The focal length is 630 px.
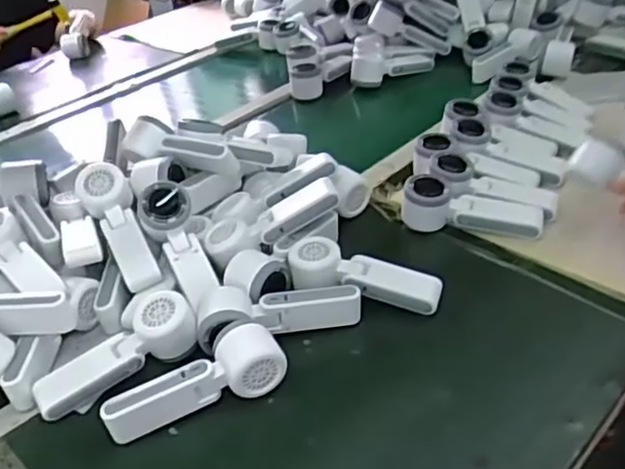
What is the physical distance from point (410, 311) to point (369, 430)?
15.0cm

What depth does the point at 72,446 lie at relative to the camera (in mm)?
577

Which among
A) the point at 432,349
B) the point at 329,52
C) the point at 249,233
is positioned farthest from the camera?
the point at 329,52

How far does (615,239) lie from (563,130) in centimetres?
23.1

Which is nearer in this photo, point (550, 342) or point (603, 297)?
point (550, 342)

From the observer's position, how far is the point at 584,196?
2.409ft

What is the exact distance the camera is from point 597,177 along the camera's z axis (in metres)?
0.721

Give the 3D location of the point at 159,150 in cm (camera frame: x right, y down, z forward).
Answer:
(-19.2, -10.6, 79.8)

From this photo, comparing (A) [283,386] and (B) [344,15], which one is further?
(B) [344,15]

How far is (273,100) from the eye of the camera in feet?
3.923

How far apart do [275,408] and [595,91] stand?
785mm

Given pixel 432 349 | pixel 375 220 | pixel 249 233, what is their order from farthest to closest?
pixel 375 220
pixel 249 233
pixel 432 349

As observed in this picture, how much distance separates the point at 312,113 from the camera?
1.187 meters

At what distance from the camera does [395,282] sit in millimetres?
684

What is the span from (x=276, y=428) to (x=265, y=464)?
0.039 m

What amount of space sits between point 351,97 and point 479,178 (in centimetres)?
44.5

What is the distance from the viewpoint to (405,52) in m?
1.213

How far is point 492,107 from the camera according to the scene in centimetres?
93.1

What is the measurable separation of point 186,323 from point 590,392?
384mm

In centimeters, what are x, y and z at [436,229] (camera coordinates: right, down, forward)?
(15.2, -0.6, 77.8)

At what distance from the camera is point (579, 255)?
2.384 feet

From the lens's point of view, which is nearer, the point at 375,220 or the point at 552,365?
the point at 552,365

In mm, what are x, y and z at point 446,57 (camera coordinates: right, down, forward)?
(267, -354, 1268)
